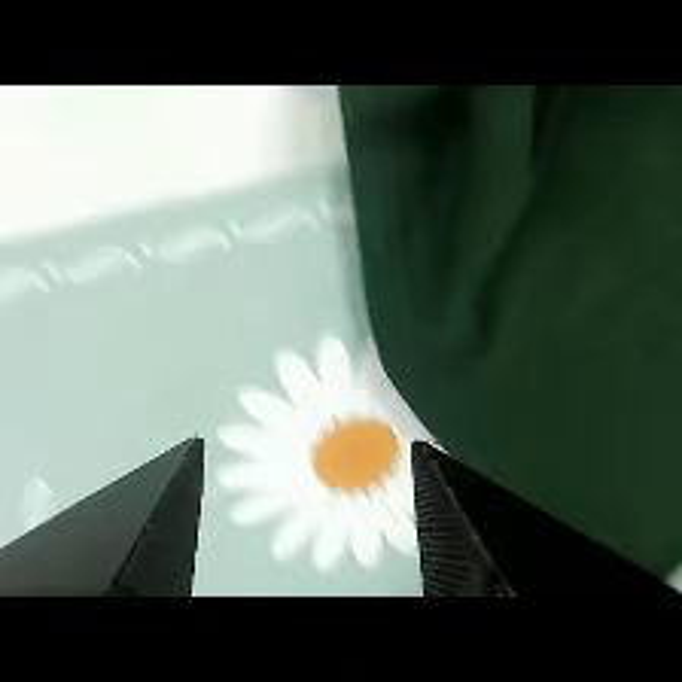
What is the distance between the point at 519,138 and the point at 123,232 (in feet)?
0.509

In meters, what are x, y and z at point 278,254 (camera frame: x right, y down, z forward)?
(-0.015, -0.038, 0.285)

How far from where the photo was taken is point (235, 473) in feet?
1.032

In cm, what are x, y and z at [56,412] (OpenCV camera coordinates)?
(-10.5, 2.4, 29.2)

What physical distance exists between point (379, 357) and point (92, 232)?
0.124 meters

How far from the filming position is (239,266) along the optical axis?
28.4 centimetres

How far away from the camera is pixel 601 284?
1.013ft

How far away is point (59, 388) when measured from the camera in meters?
0.289

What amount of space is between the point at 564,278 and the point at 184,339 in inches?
6.26

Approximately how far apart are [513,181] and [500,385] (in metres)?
0.087

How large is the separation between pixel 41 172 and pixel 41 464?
0.383 feet

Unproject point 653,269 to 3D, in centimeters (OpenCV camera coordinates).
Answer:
(14.2, -3.5, 30.9)

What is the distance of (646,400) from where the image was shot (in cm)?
33.2

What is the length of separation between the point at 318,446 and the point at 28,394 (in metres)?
0.119

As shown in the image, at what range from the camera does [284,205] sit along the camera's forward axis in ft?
0.917

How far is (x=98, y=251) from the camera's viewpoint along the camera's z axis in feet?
0.901

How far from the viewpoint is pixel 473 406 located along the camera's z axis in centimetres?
31.9

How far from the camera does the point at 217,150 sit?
10.64 inches
